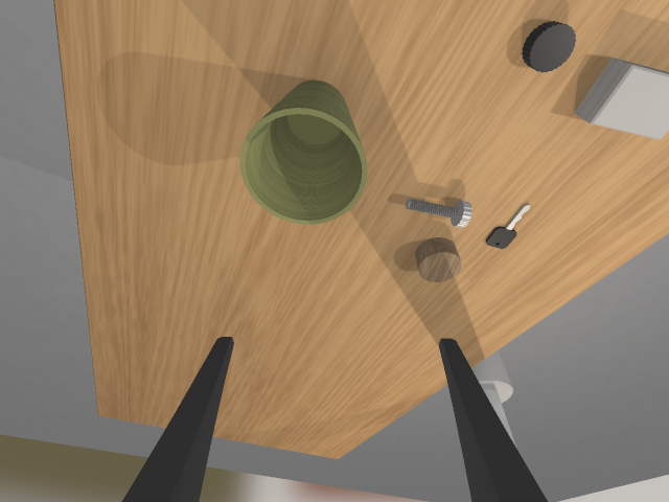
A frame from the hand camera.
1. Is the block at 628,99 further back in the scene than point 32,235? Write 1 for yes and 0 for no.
0
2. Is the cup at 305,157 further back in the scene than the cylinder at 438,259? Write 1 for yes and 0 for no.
0
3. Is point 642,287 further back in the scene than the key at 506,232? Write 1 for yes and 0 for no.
1
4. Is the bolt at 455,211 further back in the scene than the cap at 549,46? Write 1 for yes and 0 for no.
1
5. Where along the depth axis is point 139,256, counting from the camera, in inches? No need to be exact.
14 inches
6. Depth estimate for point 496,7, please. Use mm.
207 millimetres
